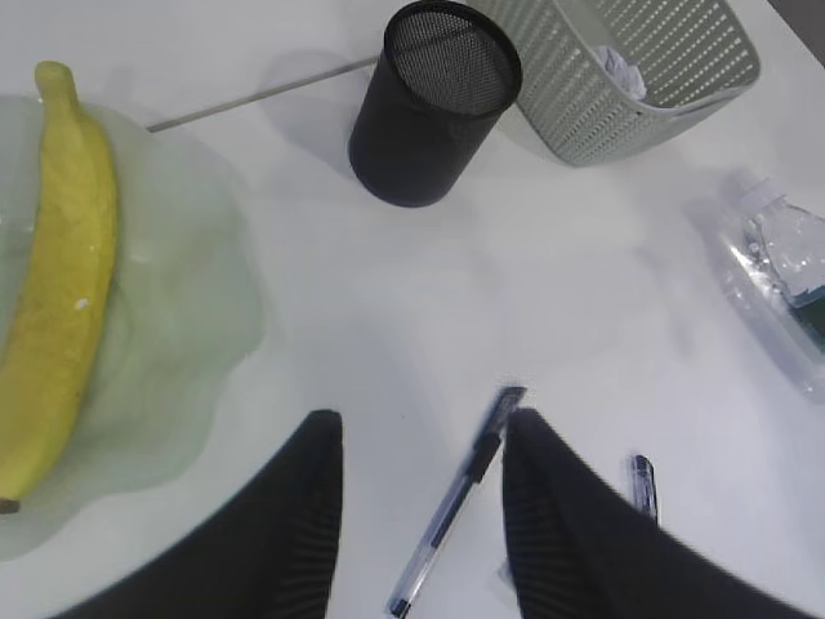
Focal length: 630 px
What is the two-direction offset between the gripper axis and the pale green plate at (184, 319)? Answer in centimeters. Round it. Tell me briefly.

Shift 13 cm to the left and 7 cm down.

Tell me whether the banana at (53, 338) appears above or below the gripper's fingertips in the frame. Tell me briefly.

The banana at (53, 338) appears above the gripper's fingertips in the frame.

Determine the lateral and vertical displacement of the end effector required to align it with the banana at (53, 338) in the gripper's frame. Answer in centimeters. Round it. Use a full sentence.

The gripper should go 17 cm to the left and 5 cm down.

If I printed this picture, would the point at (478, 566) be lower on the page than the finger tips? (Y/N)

Y.

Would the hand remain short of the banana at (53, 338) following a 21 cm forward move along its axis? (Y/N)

N.

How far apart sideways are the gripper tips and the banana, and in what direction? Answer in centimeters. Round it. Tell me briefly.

For the banana: 17 cm to the left.

